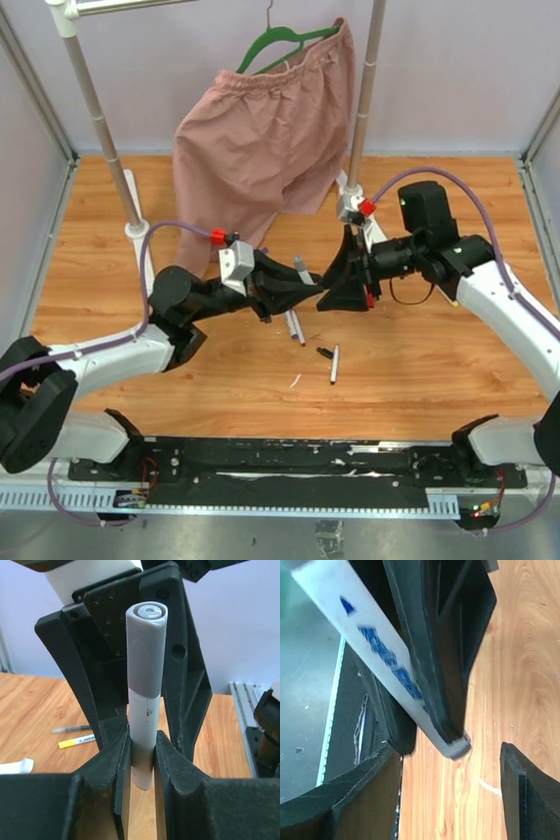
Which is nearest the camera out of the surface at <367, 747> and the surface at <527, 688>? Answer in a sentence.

The surface at <367, 747> and the surface at <527, 688> differ in depth, and the closer of them is the surface at <527, 688>.

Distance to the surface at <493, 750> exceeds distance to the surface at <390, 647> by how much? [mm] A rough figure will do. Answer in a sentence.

The difference in camera distance, the surface at <493, 750> minus the surface at <390, 647>, is 284 millimetres.

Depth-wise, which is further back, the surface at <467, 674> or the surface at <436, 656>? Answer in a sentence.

Of the pair the surface at <467, 674> and the surface at <436, 656>, the one farther out is the surface at <467, 674>.

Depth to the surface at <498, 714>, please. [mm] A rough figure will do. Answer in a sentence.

As far as I can tell, the surface at <498, 714> is 400 millimetres from the camera.

